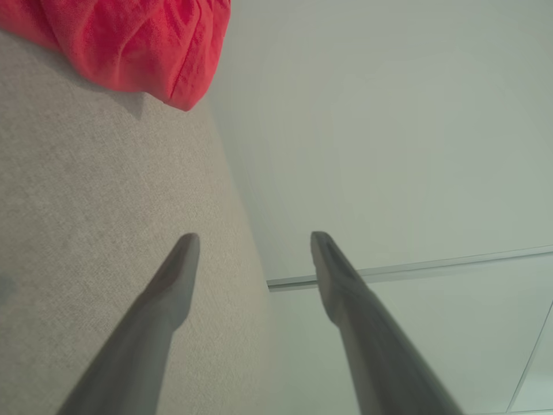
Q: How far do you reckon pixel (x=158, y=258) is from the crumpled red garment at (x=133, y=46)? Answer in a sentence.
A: I'd say 14.1 cm.
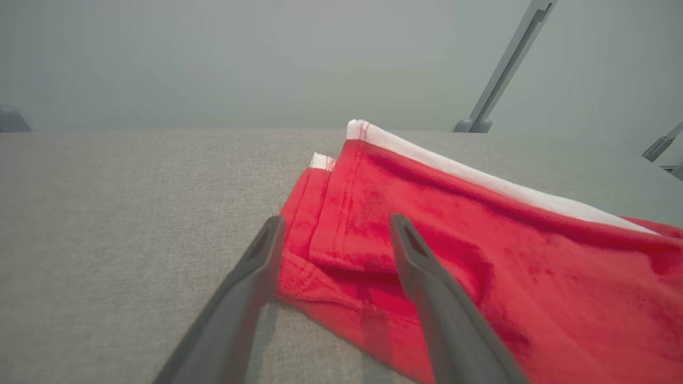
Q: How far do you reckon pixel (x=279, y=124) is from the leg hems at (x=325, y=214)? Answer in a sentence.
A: I'd say 41.7 cm.
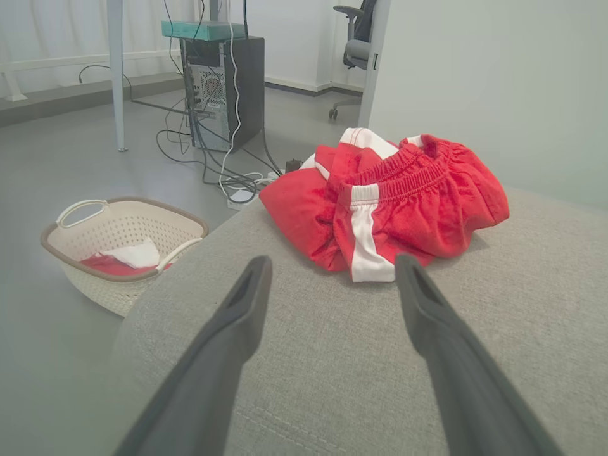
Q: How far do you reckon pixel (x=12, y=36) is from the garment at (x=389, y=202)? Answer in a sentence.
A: I'd say 212.8 cm.
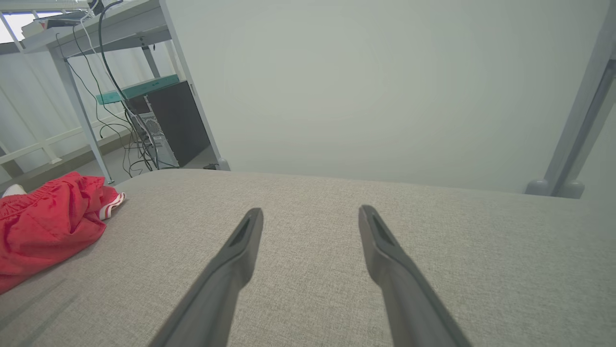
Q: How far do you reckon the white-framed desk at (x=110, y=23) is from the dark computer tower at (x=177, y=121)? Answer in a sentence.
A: I'd say 69.3 cm.
